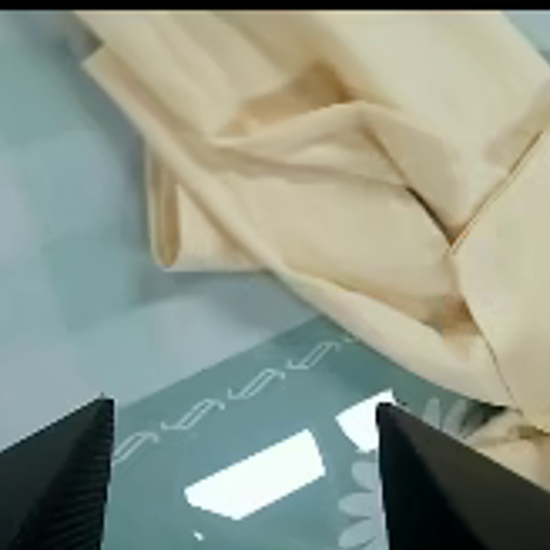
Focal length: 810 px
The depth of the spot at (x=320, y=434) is 39.4 centimetres.
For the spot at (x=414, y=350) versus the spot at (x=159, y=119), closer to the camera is the spot at (x=159, y=119).
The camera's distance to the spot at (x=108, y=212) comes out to 31.9 centimetres.
